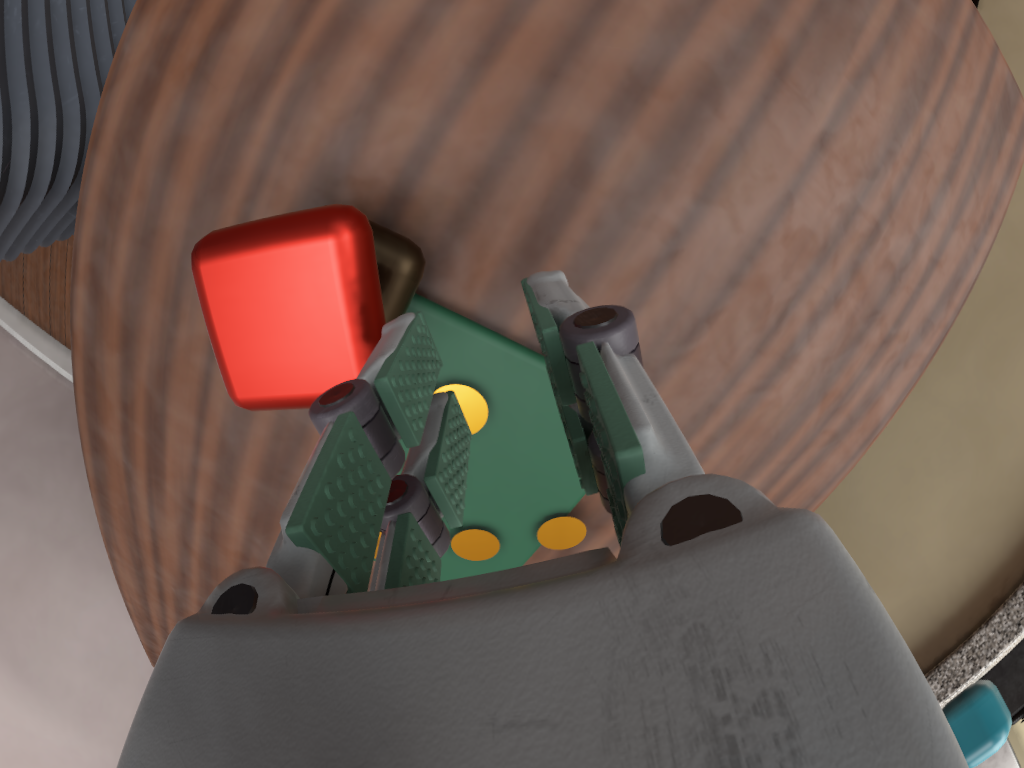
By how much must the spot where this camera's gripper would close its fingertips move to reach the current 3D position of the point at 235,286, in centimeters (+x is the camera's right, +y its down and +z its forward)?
(-9.6, -3.7, 0.6)

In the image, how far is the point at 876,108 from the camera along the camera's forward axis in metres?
0.17

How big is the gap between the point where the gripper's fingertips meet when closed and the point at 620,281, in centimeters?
13.7

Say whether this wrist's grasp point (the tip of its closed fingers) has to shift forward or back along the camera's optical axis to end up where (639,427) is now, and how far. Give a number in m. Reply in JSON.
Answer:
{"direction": "back", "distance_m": 0.074}

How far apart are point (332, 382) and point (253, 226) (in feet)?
0.22

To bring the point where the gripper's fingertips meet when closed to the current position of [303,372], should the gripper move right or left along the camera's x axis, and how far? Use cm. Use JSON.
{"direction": "left", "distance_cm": 7.4}

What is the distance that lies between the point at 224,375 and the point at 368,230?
8.6 cm

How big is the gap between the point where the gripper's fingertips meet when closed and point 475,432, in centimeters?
13.3

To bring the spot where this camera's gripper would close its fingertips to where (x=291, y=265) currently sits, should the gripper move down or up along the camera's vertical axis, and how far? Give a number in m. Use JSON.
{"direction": "up", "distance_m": 0.042}

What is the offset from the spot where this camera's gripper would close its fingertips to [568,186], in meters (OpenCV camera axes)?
(0.034, -0.104, 0.080)

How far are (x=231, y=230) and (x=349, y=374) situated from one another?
2.85 inches

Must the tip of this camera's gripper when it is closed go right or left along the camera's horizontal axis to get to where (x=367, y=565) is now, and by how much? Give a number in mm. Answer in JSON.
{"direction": "left", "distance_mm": 20}

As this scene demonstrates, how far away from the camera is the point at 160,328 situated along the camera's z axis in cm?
23.5

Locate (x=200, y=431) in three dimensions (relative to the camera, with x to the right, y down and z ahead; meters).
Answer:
(-0.240, 0.037, 0.275)

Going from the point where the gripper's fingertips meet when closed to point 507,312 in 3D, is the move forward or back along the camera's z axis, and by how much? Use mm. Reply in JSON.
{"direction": "forward", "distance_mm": 112}

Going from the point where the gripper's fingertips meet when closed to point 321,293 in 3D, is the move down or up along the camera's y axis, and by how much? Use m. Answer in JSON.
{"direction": "up", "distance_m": 0.033}

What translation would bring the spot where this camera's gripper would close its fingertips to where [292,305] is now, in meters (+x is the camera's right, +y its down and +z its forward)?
(-0.073, -0.029, 0.011)

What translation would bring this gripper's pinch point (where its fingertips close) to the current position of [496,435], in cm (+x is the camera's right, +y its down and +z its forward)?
(-0.4, 3.0, 13.6)

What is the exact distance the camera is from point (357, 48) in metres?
0.17

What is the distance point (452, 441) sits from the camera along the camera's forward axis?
5.18 inches
